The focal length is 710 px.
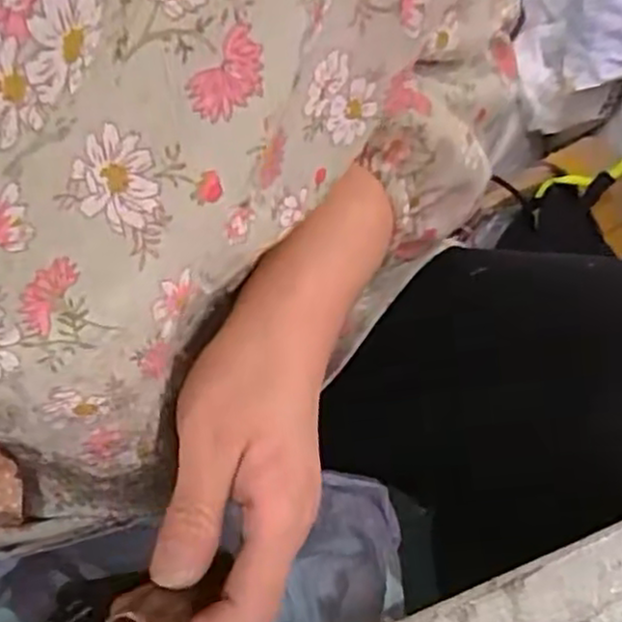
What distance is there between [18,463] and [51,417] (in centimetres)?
13.8

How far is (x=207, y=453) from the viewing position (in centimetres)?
22.3

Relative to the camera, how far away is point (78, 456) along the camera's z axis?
0.219m

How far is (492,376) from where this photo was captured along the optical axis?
1.363 feet

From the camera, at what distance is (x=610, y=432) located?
0.357 m

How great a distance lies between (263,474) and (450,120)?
182 millimetres

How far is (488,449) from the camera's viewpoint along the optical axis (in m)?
0.411

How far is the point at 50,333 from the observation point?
0.606 feet

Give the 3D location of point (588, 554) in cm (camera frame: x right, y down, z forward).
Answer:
(11.6, 10.2, 28.1)

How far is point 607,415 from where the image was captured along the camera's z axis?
360 mm

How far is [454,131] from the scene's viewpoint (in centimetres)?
32.5

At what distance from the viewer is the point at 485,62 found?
357 mm

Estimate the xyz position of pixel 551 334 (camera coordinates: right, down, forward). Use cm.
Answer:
(12.8, 1.7, 38.8)

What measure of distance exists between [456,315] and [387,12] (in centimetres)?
23.5

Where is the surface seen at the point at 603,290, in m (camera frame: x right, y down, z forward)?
(0.145, -0.005, 0.369)
